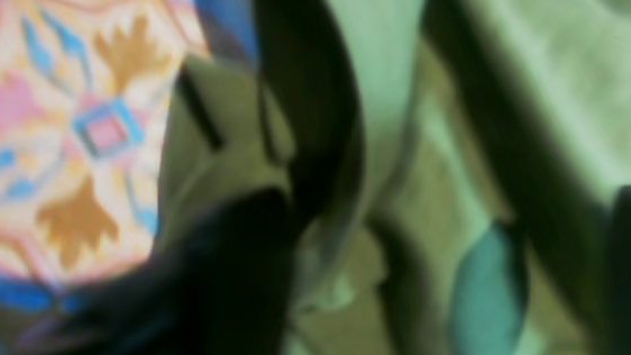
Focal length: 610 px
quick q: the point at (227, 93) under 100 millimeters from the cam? no
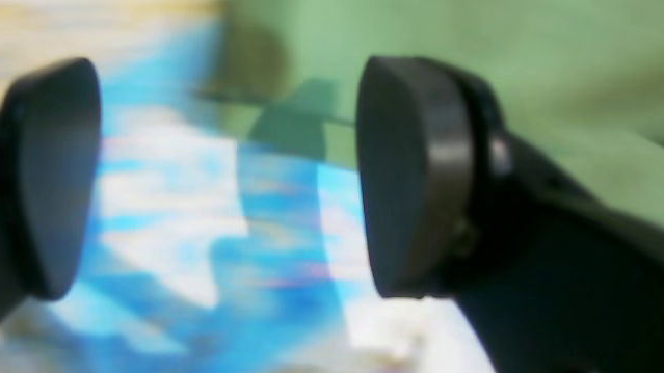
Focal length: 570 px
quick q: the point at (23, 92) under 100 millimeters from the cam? yes
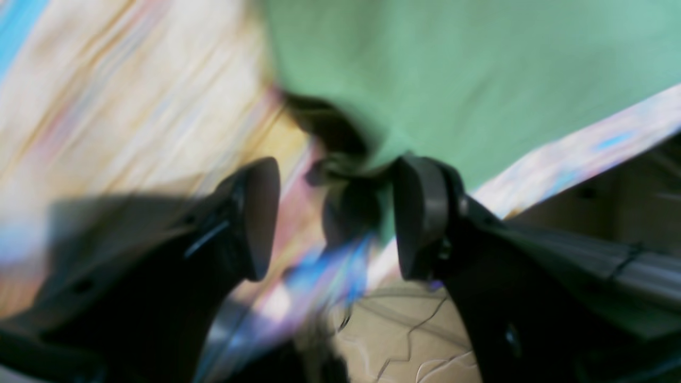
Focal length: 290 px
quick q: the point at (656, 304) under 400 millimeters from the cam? yes
